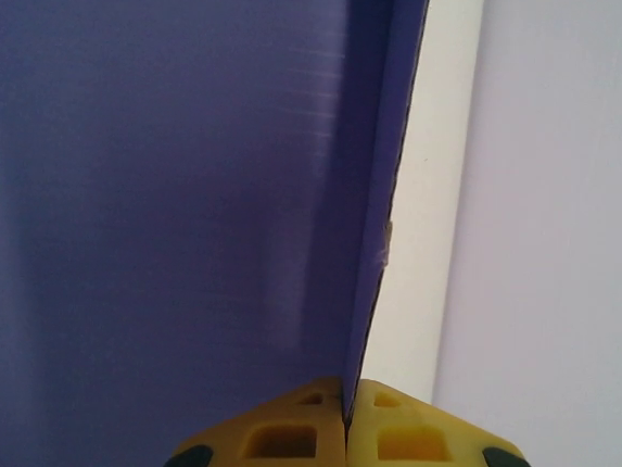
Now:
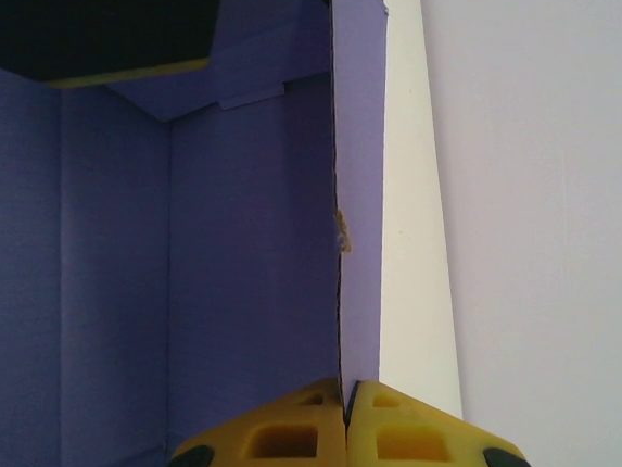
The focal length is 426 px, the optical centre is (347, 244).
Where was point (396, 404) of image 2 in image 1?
on the gripper
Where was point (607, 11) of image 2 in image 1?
out of view
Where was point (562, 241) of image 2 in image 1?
[580, 202]
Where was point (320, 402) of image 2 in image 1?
on the gripper
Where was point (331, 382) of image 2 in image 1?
on the gripper
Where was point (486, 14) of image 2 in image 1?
out of view
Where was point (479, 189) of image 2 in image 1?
[509, 134]
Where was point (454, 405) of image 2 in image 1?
[434, 342]
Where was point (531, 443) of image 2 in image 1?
[497, 390]
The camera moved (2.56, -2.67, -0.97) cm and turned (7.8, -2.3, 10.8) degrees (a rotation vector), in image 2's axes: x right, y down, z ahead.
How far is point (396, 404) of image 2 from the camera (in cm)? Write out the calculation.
Match in image 1: it moves with the camera, so can't triangulate
Depth by eye ~ 7.8 cm
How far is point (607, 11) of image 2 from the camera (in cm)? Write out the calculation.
Match in image 1: out of view, so can't triangulate
Depth by eye ~ 36.0 cm
